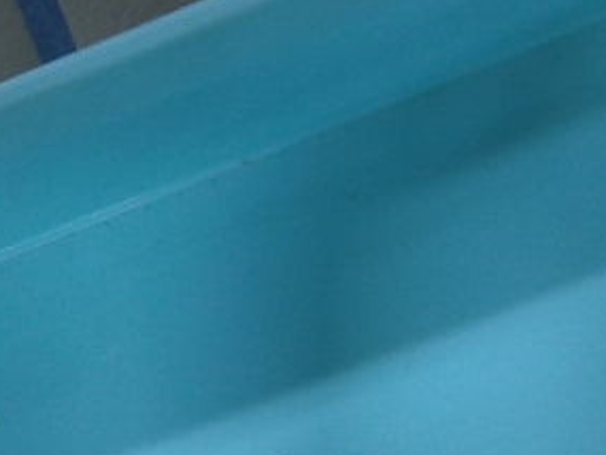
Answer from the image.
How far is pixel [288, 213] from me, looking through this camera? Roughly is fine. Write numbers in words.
Twenty-five centimetres

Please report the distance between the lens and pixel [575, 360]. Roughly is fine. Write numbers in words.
Twenty-five centimetres

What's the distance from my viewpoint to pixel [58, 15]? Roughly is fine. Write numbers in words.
Twenty-six centimetres

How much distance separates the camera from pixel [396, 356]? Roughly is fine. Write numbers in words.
Twenty-five centimetres

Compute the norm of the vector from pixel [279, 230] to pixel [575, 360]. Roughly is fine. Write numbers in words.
Eight centimetres

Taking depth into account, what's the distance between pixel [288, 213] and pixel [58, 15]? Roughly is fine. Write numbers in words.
Eight centimetres

